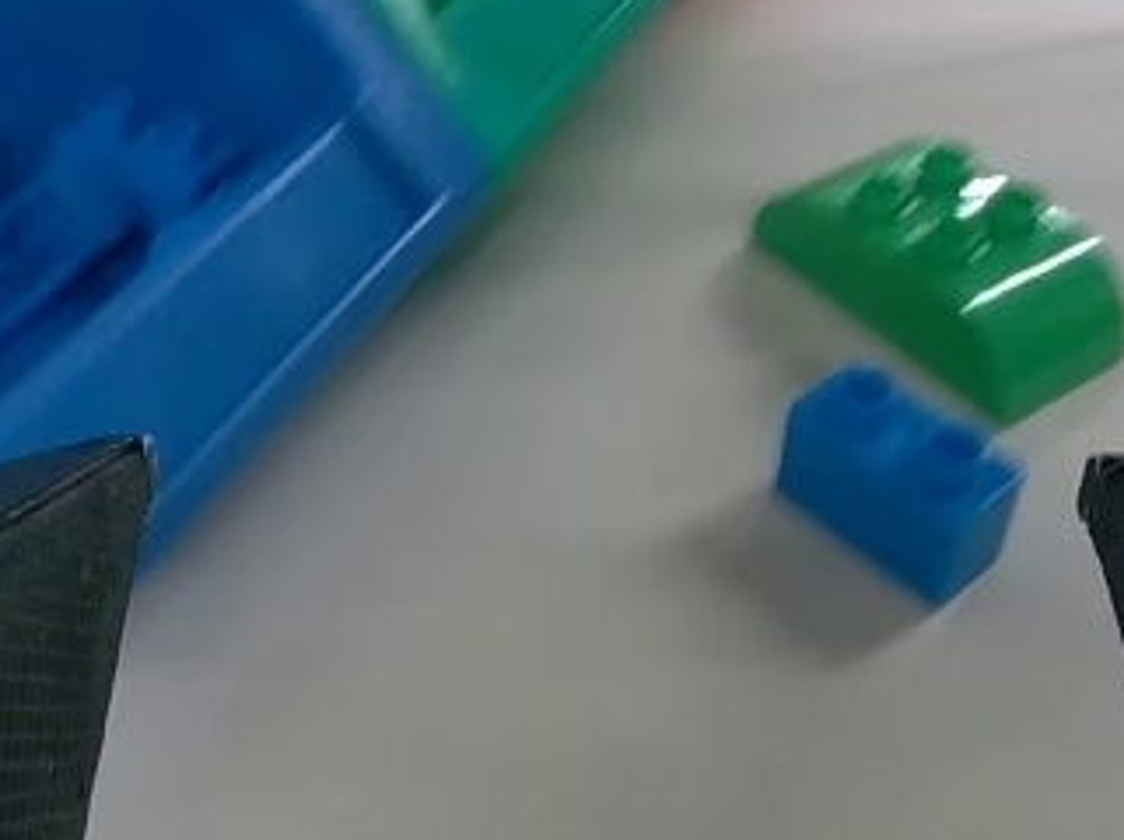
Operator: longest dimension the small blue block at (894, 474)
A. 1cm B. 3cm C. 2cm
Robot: B.
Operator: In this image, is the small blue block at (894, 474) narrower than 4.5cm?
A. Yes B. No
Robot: A.
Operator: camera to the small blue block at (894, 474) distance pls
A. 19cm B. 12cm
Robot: A.
